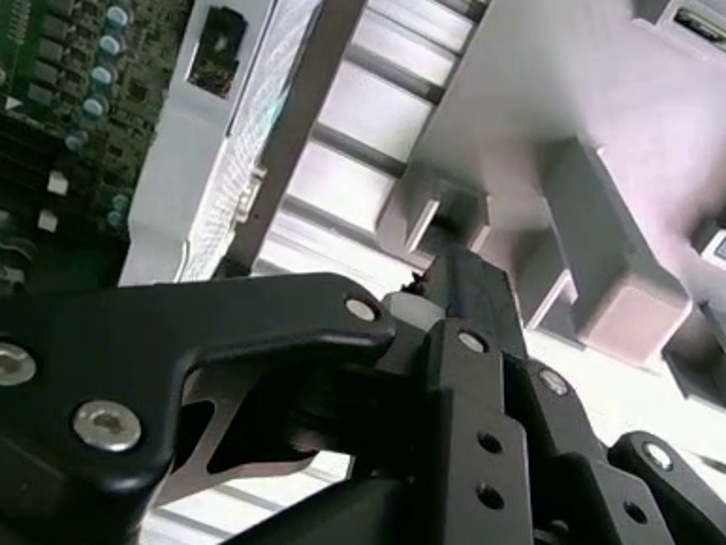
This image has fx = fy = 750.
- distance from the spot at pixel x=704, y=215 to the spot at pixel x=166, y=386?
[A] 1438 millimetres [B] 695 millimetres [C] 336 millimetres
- C
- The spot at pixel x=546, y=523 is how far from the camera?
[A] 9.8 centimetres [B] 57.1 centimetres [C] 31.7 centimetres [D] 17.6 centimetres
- A
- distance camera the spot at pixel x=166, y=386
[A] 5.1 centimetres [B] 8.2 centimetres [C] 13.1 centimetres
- B
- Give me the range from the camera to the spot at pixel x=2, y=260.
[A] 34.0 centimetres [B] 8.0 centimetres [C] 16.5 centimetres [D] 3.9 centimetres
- A
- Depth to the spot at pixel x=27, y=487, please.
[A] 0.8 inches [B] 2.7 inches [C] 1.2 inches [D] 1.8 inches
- B
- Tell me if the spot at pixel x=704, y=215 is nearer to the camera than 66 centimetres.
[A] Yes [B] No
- A
